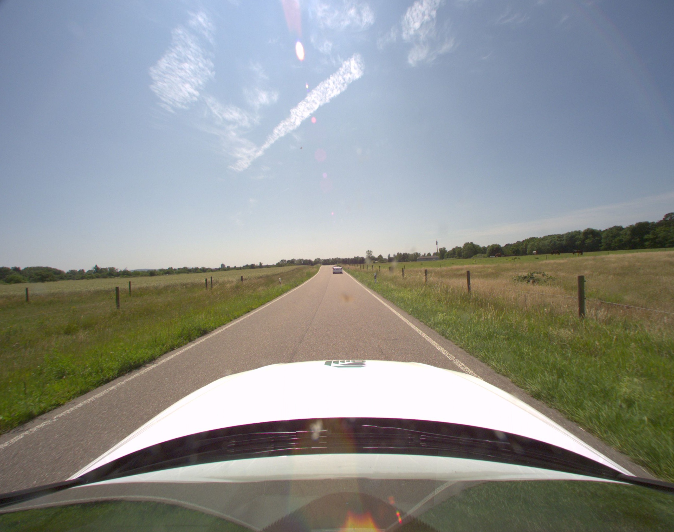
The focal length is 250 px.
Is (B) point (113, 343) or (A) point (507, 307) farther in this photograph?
(A) point (507, 307)

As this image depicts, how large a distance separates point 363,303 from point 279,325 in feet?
13.6

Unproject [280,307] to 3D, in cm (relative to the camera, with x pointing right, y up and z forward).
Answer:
(-251, -177, 1040)

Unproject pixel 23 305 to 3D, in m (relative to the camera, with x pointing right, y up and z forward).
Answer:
(-26.35, -3.37, 20.87)

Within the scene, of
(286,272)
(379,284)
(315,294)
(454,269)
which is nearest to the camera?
(315,294)

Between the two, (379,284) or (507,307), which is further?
(379,284)

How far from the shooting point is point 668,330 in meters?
5.13

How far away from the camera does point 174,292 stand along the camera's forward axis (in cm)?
2479

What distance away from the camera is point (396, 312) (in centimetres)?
821

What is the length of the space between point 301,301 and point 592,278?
17670 mm

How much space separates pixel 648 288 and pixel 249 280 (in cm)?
2994

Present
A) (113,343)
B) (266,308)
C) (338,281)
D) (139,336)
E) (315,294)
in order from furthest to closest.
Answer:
(338,281), (315,294), (266,308), (139,336), (113,343)

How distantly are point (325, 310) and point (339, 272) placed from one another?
34215 mm

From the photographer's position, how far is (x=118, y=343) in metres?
6.10

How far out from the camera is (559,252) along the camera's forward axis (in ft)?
243

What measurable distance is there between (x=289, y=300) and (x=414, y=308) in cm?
694

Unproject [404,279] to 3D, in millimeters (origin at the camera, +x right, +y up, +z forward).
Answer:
(4622, -1088, 18665)

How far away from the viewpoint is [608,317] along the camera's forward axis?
6228 mm

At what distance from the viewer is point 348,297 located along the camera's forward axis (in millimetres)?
12429

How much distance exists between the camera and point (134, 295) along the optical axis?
77.2 feet

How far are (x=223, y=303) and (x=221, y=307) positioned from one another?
0.25 metres

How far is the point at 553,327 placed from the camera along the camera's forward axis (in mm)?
5322

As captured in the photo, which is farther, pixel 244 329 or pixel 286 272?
pixel 286 272
